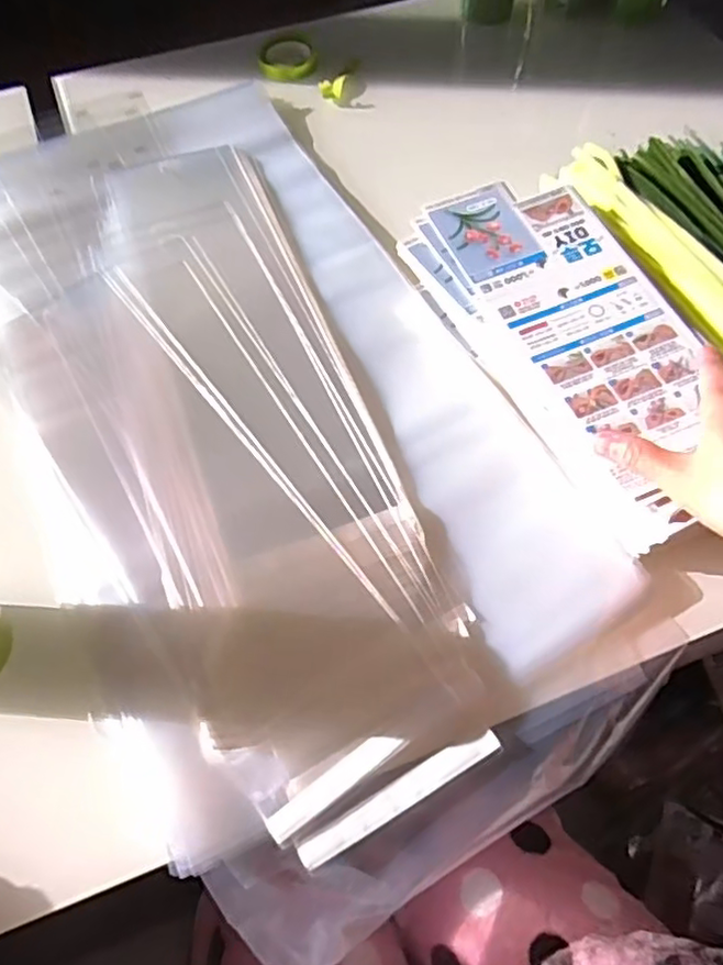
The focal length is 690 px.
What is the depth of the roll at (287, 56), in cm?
71.9
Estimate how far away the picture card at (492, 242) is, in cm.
50.4
